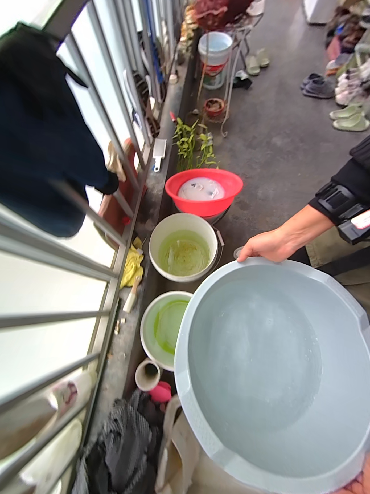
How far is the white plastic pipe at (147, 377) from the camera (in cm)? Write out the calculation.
Endpoints: (147, 358), (147, 392)
Physical size: about 13.8 cm
Size in pixels = 392 - 358 = 34 px
Focal length: about 170 px
Distance = focal length * physical size / size in pixels = 170 * 13.8 / 34 = 69.0 cm
